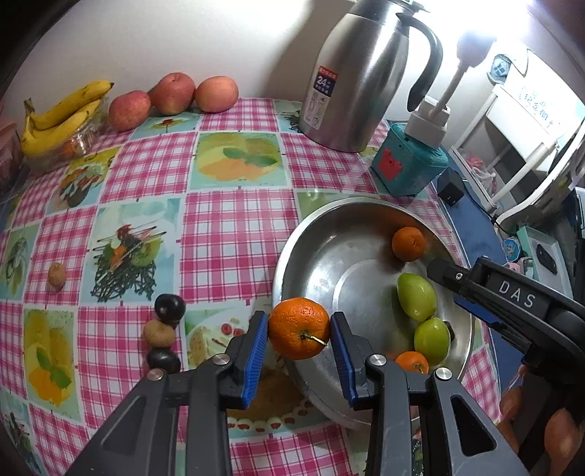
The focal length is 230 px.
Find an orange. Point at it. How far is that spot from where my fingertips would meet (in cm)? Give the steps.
Where the fingertips would meet: pixel (296, 316), depth ≈ 13.1 cm
Orange: pixel (299, 326), depth ≈ 11.2 cm
Ahead = object depth - fingertip depth = 11.2 - 13.1 = -1.9 cm
Right of the fingertips ≈ 0.2 cm
Down from the fingertips ≈ 0.1 cm
Straight-line distance = √(ahead² + right² + down²) = √((-1.9)² + 0.2² + 0.1²) = 1.9 cm
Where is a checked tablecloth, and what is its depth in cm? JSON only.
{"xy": [234, 234], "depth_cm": 21.4}
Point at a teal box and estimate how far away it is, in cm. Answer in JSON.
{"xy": [408, 164], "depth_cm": 24.4}
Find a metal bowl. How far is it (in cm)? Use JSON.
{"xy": [292, 256], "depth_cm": 18.5}
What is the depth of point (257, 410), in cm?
15.0
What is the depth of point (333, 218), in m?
0.218
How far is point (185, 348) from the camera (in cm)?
16.0
